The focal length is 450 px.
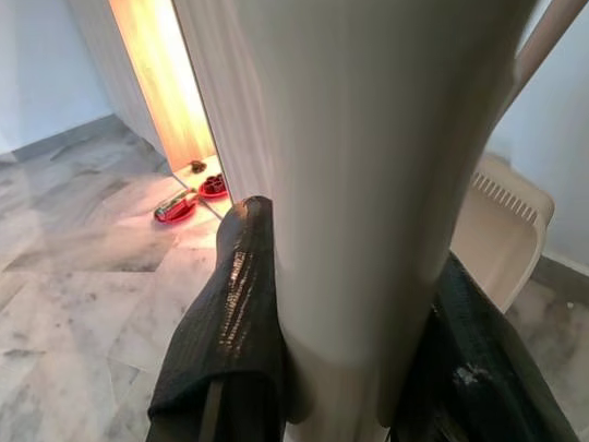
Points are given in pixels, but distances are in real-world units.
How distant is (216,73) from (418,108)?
0.989m

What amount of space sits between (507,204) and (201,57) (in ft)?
2.506

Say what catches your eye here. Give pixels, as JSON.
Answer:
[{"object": "dustpan", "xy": [502, 229]}]

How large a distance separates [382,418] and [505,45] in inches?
2.28

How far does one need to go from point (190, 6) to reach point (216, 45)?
0.372 feet

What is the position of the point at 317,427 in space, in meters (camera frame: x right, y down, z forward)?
(0.004, 0.033, 0.071)

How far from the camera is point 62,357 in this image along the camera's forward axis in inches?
44.50

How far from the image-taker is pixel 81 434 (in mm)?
945

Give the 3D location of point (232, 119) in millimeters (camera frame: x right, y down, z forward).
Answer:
(-141, -234, 1019)

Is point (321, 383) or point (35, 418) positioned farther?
point (35, 418)

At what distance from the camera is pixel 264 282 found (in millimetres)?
64

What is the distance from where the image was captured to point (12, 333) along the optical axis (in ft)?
4.070

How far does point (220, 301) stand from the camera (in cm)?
6.2

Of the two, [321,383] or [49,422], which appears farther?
[49,422]

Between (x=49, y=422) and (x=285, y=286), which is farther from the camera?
(x=49, y=422)

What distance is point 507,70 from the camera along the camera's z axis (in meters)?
0.062

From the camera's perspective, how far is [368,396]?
6.5 centimetres

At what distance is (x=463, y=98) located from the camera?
0.060m
